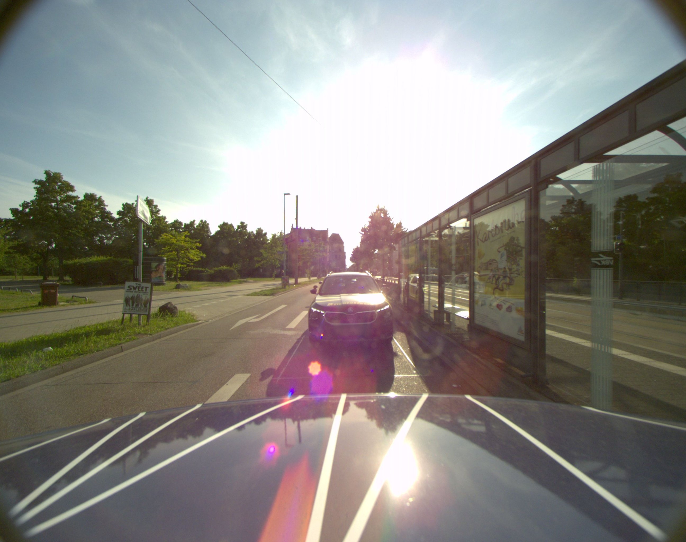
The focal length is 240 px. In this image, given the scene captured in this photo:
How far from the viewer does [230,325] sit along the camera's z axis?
794 centimetres

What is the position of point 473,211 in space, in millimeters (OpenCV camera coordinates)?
(2110, -1023, 3932)

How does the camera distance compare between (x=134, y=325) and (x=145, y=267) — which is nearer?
(x=134, y=325)

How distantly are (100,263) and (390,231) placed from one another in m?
26.5

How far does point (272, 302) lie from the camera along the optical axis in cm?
1377

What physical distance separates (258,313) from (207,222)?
47.7m

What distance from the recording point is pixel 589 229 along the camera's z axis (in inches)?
846

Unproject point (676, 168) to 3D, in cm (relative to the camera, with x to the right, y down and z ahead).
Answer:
(359, -113, 261)

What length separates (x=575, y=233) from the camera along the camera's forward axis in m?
37.2

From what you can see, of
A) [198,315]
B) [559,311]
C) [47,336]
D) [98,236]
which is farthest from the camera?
[98,236]

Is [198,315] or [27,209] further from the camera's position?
[27,209]

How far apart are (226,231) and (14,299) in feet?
132

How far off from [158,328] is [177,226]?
44401 millimetres

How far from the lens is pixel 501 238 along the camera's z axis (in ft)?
10.6

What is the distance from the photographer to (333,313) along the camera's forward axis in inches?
180

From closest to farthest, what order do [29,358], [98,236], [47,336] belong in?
[29,358] < [47,336] < [98,236]

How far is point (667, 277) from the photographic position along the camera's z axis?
19.1 meters

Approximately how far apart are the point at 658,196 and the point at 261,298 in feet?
50.9

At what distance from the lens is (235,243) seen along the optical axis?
56.5 m

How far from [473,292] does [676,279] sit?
27.6 meters

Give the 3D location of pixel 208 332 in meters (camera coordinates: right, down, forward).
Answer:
(-3.98, 1.72, 7.05)

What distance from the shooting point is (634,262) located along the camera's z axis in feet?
70.5

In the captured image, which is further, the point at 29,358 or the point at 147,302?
the point at 147,302
